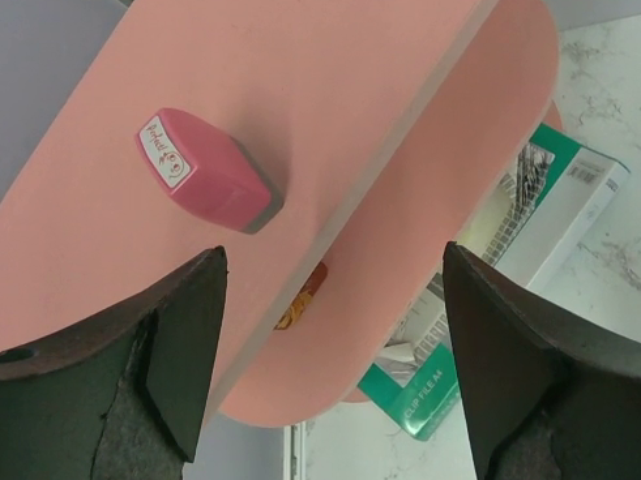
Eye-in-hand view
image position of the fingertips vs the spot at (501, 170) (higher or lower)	Lower.
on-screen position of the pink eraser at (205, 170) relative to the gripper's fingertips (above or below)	Above.
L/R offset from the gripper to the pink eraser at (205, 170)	4.4 centimeters left.
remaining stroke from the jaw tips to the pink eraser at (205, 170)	3.6 centimeters.
